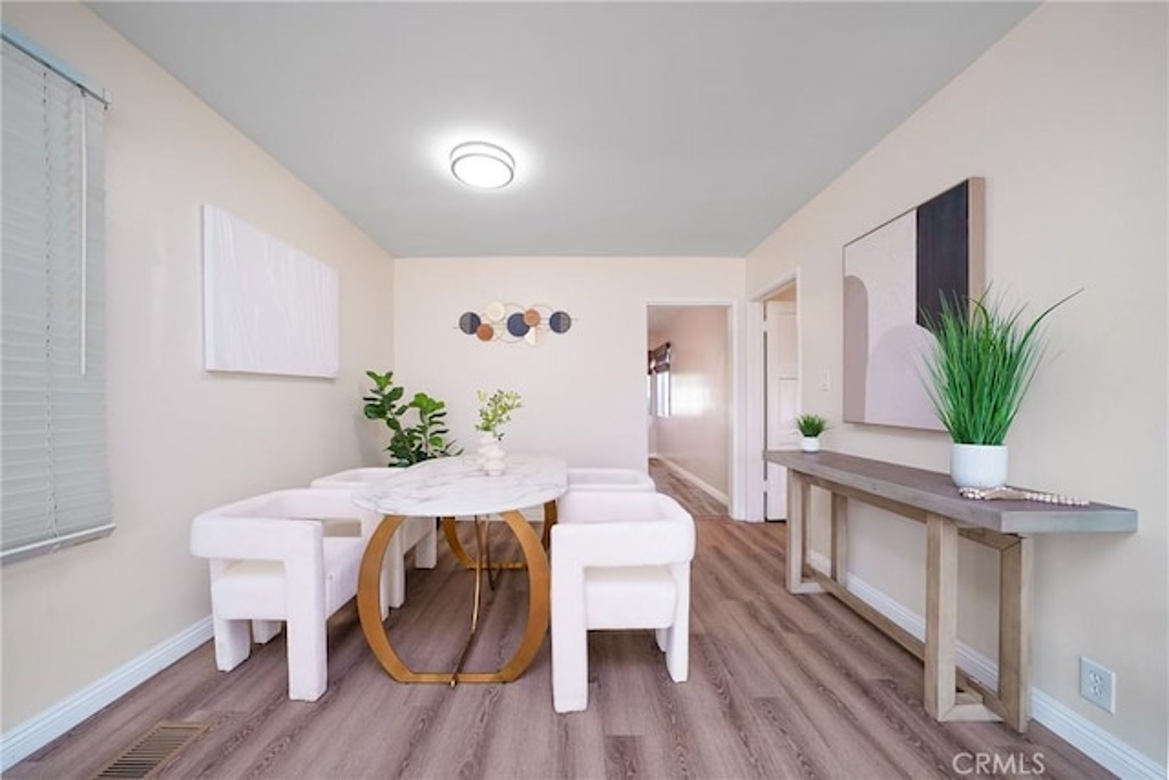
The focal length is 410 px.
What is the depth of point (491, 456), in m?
2.016
